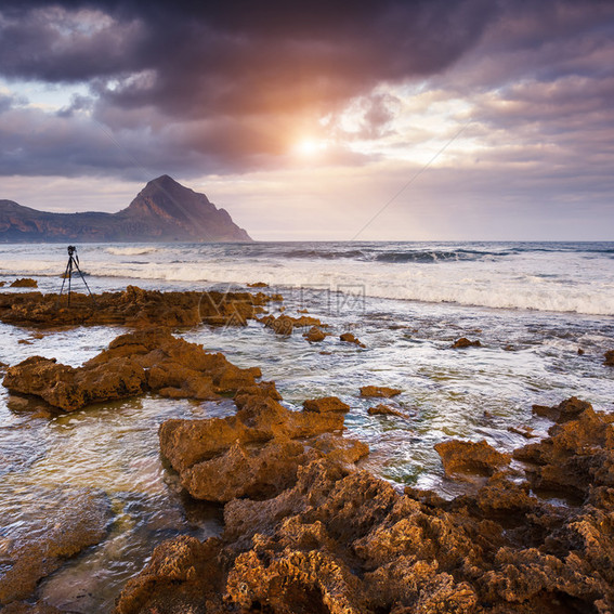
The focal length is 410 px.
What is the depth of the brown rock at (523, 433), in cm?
480.1
